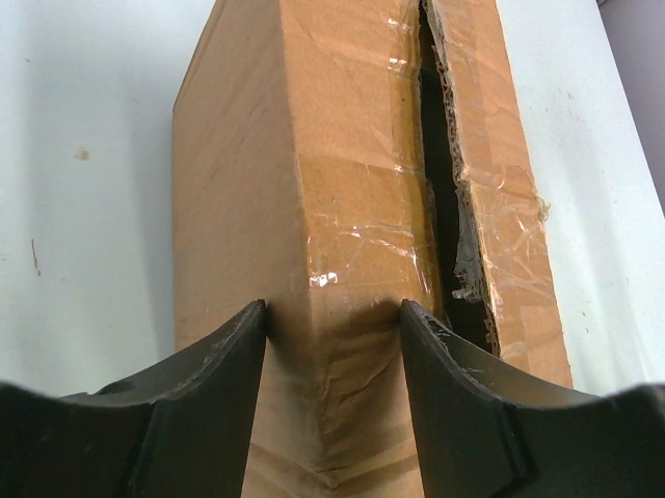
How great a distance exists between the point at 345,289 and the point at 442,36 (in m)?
0.121

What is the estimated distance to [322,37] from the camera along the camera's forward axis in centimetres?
14.9

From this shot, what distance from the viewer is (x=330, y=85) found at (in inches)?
5.74

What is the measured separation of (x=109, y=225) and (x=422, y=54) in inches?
9.58

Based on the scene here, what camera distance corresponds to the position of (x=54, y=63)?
0.297 m

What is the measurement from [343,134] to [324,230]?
38mm

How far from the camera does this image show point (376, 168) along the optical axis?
14.8 cm

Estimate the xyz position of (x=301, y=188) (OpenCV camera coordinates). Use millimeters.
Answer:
(-11, -20, 129)

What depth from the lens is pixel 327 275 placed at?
5.00 inches

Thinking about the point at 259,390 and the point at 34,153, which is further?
the point at 34,153

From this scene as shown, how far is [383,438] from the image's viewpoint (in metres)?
0.130

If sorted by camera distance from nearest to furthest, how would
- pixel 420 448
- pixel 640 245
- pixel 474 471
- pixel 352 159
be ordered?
pixel 474 471 → pixel 420 448 → pixel 352 159 → pixel 640 245

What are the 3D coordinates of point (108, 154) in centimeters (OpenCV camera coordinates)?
(-17.1, -7.4, 30.2)

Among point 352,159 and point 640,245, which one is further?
point 640,245

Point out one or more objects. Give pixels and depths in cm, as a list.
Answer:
- taped box (250, 187): 16.4 cm

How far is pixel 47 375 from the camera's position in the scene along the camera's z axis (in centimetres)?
26.0

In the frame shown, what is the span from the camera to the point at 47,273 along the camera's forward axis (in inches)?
10.64

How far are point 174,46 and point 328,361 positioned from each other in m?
0.331
